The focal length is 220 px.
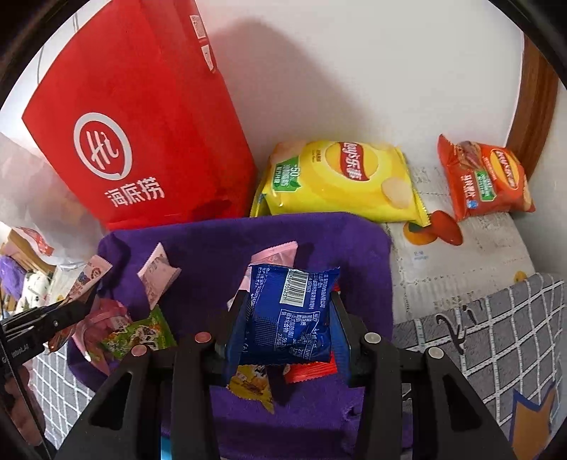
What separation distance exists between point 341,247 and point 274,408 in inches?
5.75

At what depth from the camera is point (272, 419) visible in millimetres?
126

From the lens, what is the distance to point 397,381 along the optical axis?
0.051 meters

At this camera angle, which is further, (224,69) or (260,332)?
(224,69)

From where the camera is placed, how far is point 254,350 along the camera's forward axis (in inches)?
3.78

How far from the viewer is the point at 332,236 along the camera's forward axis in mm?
192

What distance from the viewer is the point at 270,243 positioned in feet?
0.694

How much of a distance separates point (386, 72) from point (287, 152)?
15.9 cm

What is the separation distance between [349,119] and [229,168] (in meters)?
0.160

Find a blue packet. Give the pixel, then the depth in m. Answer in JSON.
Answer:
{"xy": [291, 315], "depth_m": 0.103}

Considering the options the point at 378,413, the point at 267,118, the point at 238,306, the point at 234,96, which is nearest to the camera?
the point at 378,413

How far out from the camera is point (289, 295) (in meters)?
0.110

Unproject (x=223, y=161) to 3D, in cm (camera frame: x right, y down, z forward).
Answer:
(-5.8, -7.1, 18.0)

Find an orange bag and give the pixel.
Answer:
(486, 180)

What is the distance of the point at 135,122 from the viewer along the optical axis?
0.122m

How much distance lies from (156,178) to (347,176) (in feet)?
0.616

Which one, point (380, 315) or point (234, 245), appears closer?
point (380, 315)

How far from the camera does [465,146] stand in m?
0.205

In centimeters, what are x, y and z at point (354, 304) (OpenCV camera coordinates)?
(5.0, 4.8, 15.4)
